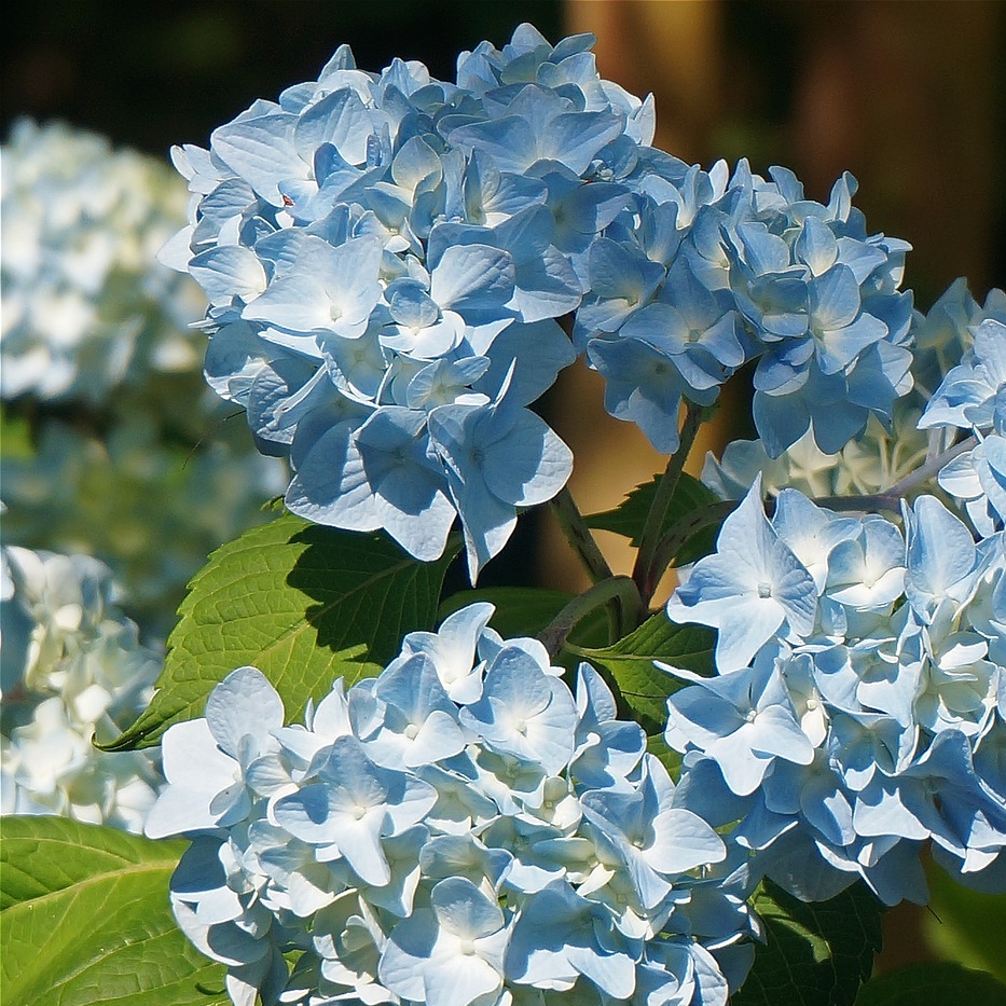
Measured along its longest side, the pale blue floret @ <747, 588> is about 4.0 centimeters.
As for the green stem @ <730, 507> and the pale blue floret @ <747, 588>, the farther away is the green stem.
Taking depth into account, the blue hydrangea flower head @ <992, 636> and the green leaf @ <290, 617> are 18.7 centimeters apart.
